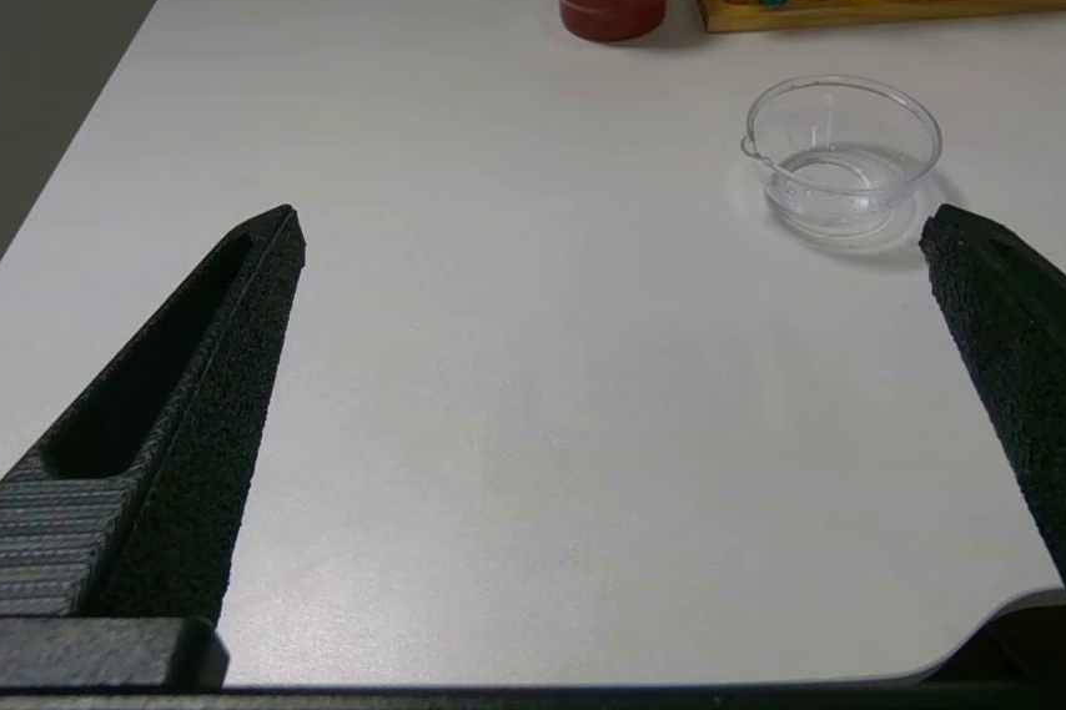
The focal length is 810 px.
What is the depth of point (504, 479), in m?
0.305
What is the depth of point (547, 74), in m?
0.490
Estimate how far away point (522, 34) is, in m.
0.521
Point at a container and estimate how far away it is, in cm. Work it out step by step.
Pixel: (843, 151)
Endpoints: (746, 115), (916, 192)
Size in the image = √((916 - 746)² + (192 - 115)²) = 187 px
True size ≈ 9.9 cm
Distance = focal length × true size / size in the image = 810 × 9.9 / 187 = 42.9 cm
